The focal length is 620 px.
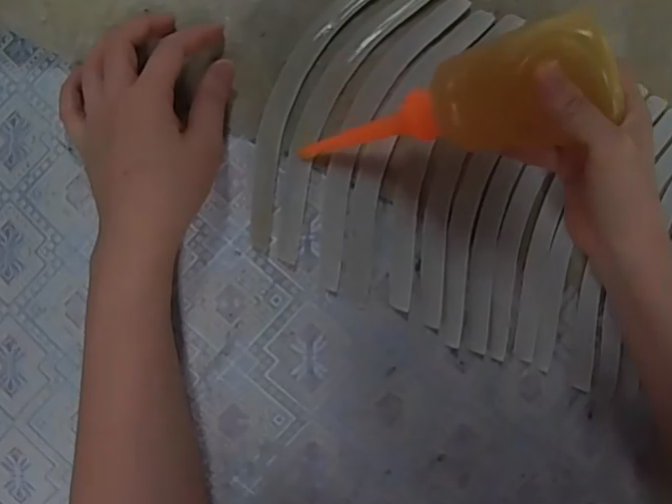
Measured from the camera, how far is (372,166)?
1.240 feet

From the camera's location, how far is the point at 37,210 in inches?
13.97

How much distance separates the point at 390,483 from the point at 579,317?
166mm

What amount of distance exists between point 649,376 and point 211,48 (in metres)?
0.346

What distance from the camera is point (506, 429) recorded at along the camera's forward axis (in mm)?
381

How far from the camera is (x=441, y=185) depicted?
0.384 m

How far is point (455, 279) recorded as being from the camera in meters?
0.381

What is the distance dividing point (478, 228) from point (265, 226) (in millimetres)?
134

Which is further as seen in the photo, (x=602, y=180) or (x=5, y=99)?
(x=5, y=99)

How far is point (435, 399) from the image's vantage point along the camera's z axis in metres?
0.379

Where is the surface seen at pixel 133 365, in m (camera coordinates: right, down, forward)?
(-0.104, 0.060, 0.304)

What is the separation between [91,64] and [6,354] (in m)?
0.190

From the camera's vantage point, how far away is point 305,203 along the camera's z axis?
374mm

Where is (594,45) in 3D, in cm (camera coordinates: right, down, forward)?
(13.7, -10.8, 29.1)

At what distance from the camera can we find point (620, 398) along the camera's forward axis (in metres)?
0.397

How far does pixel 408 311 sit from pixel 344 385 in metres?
0.060

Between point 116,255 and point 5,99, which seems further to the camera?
point 5,99

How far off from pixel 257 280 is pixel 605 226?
204 mm

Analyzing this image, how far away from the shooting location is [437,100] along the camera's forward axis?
331 millimetres

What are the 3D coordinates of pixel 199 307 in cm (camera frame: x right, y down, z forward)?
(-8.3, 3.3, 36.5)
